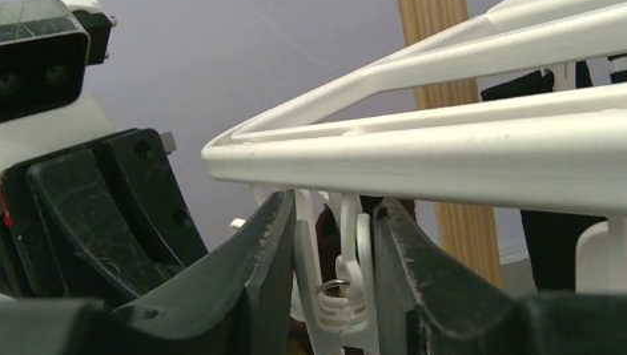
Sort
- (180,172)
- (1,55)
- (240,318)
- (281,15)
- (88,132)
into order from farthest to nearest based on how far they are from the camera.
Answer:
1. (180,172)
2. (281,15)
3. (88,132)
4. (1,55)
5. (240,318)

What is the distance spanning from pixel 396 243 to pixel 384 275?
14 mm

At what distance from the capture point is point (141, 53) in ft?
2.326

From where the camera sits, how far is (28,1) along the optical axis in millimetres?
218

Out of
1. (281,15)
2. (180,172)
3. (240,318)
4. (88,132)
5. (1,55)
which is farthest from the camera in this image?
(180,172)

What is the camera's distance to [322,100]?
9.80 inches

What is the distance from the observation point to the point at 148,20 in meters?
0.691

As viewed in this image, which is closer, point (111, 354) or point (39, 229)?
point (111, 354)

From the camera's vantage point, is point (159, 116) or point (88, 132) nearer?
point (88, 132)

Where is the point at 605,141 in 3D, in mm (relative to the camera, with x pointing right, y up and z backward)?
(42, 5, -81)

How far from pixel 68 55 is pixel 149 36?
501mm

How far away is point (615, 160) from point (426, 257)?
3.5 cm

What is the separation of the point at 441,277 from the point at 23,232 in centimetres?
18.1

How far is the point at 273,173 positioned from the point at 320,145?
21 millimetres

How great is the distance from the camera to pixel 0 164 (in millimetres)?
225

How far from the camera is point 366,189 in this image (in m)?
0.123

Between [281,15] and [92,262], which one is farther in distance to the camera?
[281,15]

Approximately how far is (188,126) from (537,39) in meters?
0.617

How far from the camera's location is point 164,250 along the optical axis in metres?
0.229

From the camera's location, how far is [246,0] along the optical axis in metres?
0.687

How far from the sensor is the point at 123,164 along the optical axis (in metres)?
0.232

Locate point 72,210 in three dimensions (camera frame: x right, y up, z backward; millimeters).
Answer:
(-88, -12, -216)

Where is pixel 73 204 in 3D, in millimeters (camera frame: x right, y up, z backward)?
(-88, -9, -217)
